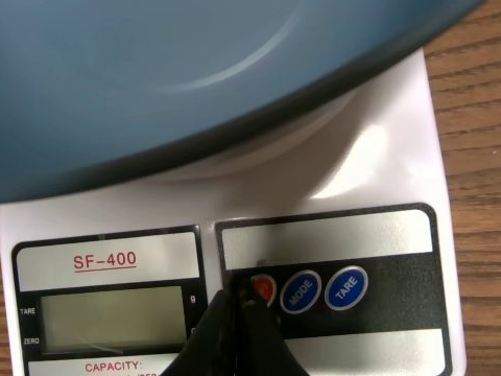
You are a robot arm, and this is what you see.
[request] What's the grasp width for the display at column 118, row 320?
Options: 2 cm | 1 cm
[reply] 2 cm
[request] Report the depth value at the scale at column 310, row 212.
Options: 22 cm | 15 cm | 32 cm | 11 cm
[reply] 11 cm
